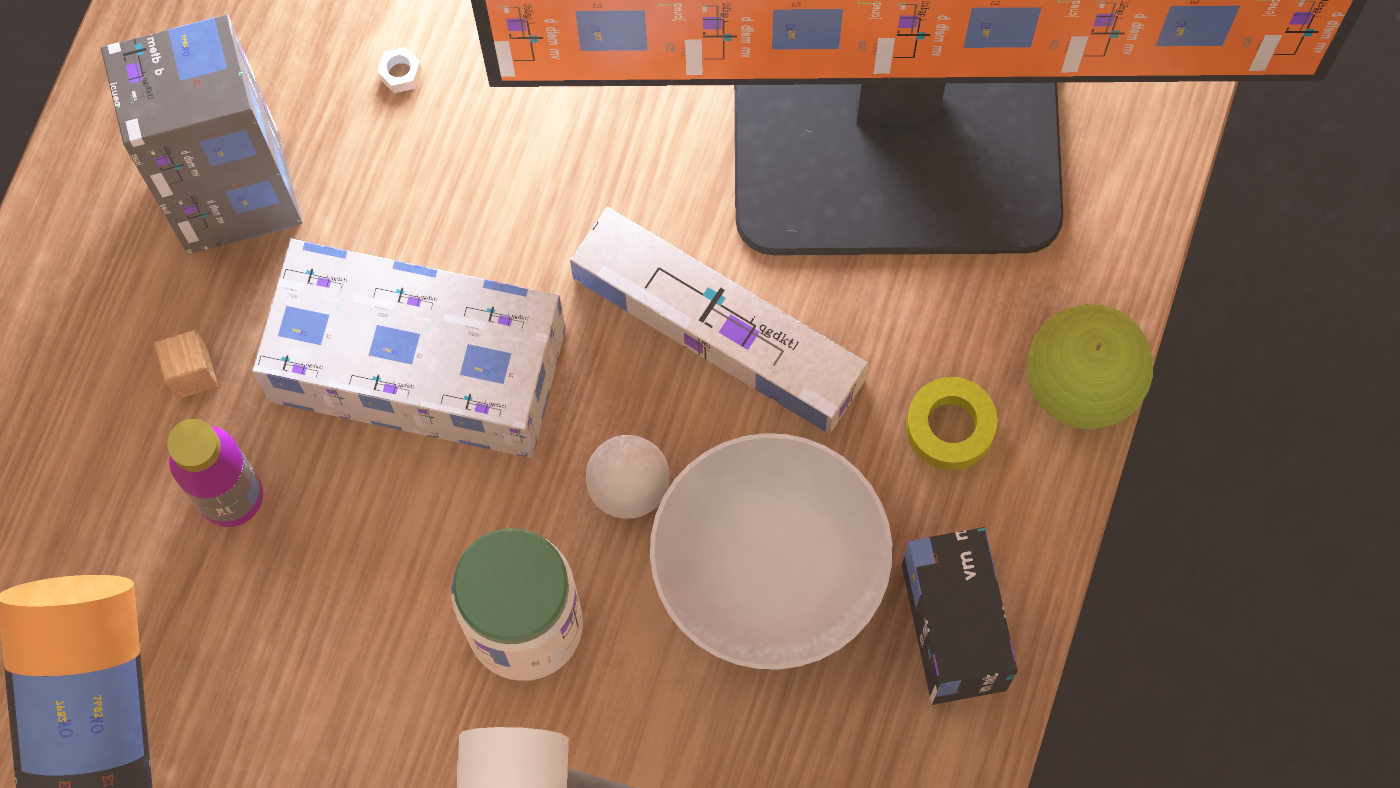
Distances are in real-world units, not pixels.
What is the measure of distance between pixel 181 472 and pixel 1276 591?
50.81 inches

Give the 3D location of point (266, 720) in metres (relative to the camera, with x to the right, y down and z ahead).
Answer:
(-0.276, 0.208, 1.630)

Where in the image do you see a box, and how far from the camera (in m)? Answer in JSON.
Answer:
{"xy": [958, 616], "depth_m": 1.575}

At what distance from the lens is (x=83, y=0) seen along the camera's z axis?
2.70 metres

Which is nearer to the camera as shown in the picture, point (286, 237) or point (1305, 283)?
point (286, 237)

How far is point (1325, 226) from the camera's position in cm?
261.4

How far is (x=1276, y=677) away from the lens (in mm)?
2478

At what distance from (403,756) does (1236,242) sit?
50.79 inches

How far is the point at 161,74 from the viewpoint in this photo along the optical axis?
1551 millimetres

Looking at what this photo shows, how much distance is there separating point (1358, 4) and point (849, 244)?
0.37 m

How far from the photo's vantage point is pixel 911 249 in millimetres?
1709

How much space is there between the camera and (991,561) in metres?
1.58

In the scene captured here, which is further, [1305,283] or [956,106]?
[1305,283]

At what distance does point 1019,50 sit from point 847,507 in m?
0.31

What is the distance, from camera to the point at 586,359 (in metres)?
1.70

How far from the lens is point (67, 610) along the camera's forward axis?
142.3cm

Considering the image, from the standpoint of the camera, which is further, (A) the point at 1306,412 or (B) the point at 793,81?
(A) the point at 1306,412

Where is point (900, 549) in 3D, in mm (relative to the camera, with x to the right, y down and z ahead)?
(130, 101, 1658)
